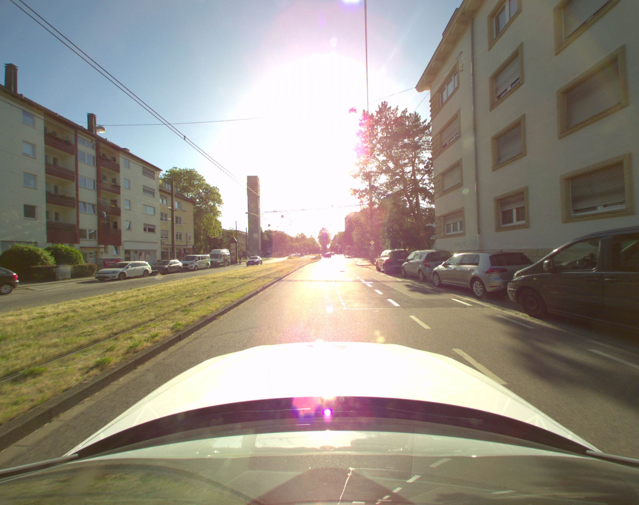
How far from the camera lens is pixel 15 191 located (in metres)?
20.2

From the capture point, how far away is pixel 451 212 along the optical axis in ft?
54.6

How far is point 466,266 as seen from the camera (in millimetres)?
8211

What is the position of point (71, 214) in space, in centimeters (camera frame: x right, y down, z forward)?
(-2656, -376, 2512)

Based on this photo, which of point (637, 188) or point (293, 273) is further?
point (293, 273)

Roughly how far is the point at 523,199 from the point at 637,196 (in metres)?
3.96

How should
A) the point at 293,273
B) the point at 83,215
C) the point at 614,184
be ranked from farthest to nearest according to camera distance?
1. the point at 83,215
2. the point at 293,273
3. the point at 614,184

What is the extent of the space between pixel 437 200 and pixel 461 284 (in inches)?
471

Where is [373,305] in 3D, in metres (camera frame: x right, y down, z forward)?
(1.43, 1.53, 6.89)

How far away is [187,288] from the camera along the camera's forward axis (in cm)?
1020

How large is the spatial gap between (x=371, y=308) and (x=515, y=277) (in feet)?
11.7

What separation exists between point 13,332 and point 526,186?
1618cm

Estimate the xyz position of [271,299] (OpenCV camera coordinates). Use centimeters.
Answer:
(-172, 157, 787)

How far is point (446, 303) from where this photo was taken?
6893mm

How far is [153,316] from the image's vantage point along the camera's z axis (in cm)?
533

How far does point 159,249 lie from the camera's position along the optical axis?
37.4 metres

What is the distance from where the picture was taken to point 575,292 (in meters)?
4.47

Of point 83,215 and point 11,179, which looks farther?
point 83,215

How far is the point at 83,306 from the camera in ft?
22.3

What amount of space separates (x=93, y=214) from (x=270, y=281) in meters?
28.7

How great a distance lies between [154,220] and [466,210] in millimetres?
41207

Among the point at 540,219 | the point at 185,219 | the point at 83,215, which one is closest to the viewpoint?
the point at 540,219

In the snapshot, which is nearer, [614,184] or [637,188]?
[637,188]
